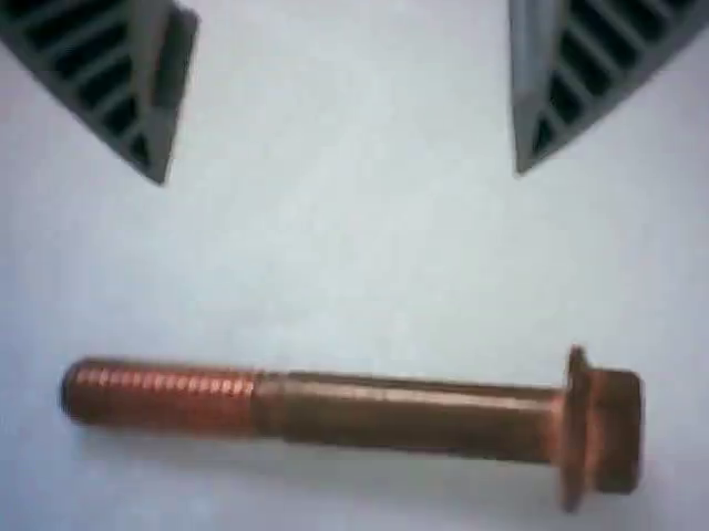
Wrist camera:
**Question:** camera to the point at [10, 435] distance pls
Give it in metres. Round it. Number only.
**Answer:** 0.26

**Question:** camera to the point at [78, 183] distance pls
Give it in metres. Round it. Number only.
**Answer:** 0.18

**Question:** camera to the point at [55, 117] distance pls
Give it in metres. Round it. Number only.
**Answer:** 0.17

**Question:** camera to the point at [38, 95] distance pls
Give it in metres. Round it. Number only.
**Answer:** 0.17

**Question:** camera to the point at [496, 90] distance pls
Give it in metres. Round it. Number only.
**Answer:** 0.15

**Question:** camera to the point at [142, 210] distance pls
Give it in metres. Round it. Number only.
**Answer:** 0.19

